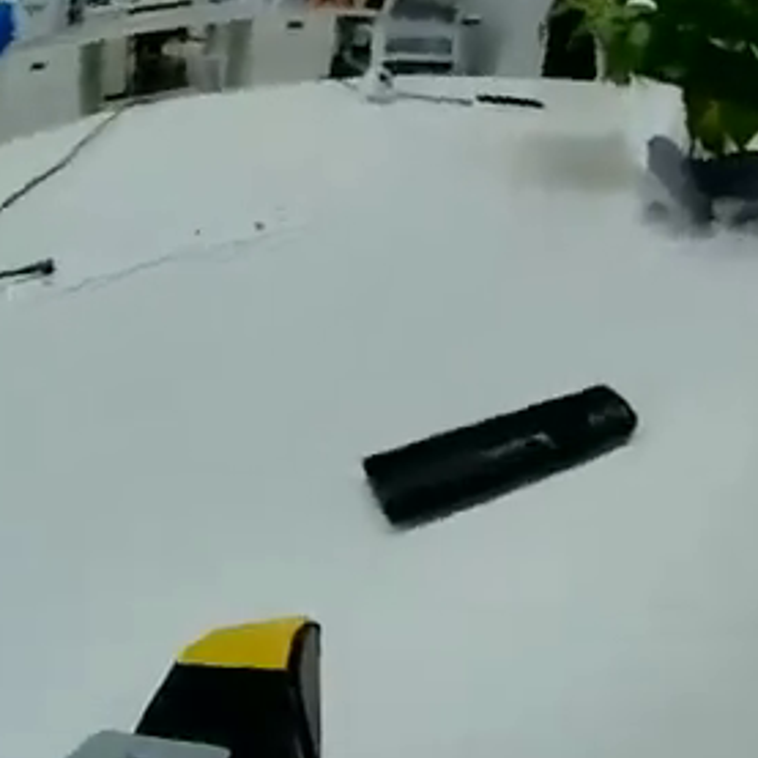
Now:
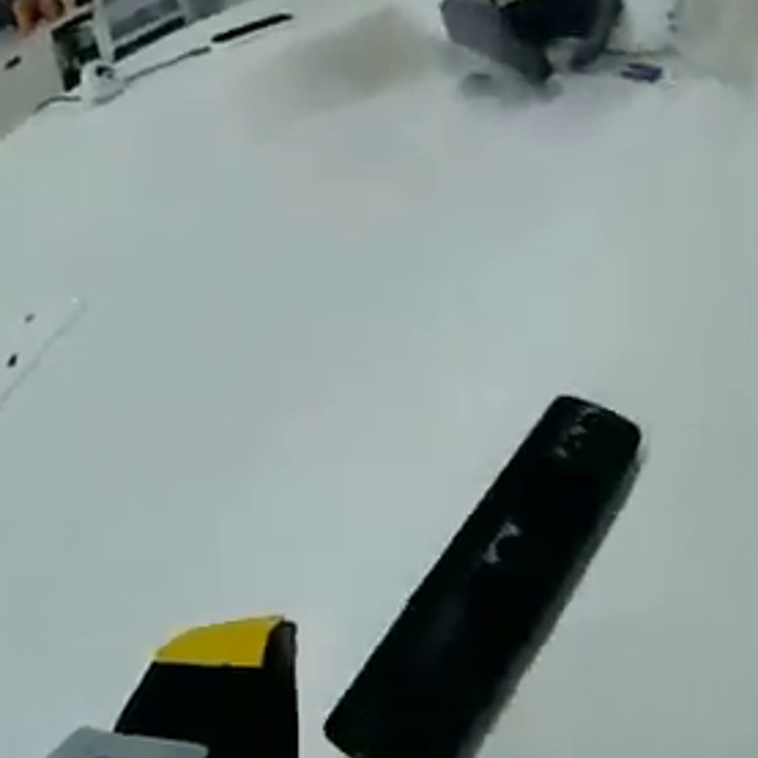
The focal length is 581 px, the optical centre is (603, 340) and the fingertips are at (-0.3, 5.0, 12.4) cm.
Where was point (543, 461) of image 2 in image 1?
[572, 413]
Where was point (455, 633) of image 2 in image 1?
[454, 480]
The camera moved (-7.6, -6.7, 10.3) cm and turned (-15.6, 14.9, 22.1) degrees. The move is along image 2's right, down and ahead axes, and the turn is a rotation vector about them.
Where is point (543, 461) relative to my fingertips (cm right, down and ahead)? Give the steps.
Match in image 1: (572, 413)
Lens distortion: small
With the camera's turn undone = (572, 413) rotated by (15.6, -14.9, -22.1) degrees = (418, 293)
Parallax in y = 293 − 461 = -168 px
Pixels from centre = 293 − 340 = -47 px
Depth = (focal length × move down − pixels from centre × move ahead) ÷ parallax = (581 × (-6.7) − (-47) × 10.3) ÷ (-168) = (-3892.7 − (-484.1)) ÷ (-168) = -3408.6 ÷ (-168) = 20.3 cm
Right of the camera = (x − centre x) × depth ÷ focal length = (543 − 603) × 20.3 ÷ 581 = -2.1 cm
Down from the camera = (y − centre y) × depth ÷ focal length = (461 − 340) × 20.3 ÷ 581 = 4.2 cm
From the fingertips = (right, down, depth) − fingertips = (-2.1, 4.2, 20.3) − (-0.3, 5.0, 12.4) = (-1.8, -0.8, 7.9) cm
If I closed now, would that point be between the fingertips? no
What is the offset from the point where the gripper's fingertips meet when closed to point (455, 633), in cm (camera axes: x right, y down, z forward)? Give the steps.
Match in image 1: (454, 480)
Lens distortion: too large to triangulate
Estimated depth ≈ 15.8 cm
Right of the camera ≈ -4.5 cm
Down from the camera ≈ 9.0 cm
From the fingertips = (right, down, depth) − fingertips = (-4.5, 9.0, 15.8) − (-0.3, 5.0, 12.4) = (-4.2, 4.0, 3.4) cm
If I closed now, would that point be between the fingertips? no
